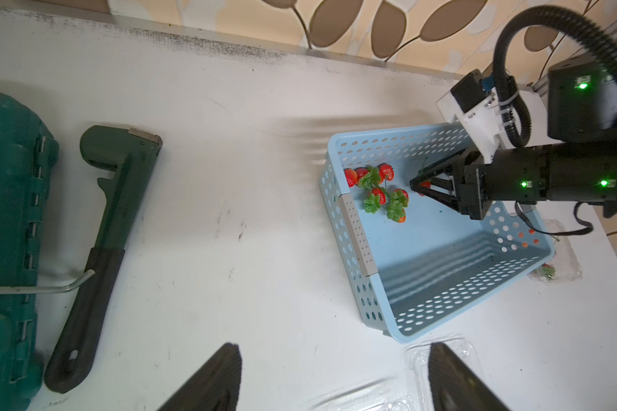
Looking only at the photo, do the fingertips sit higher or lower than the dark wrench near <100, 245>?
In the photo, the fingertips appear lower than the dark wrench near <100, 245>.
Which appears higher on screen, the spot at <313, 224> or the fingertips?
In the frame, the spot at <313, 224> appears higher than the fingertips.
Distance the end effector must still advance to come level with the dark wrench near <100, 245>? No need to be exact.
About 5 inches along the axis.
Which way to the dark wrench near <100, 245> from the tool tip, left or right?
Left!
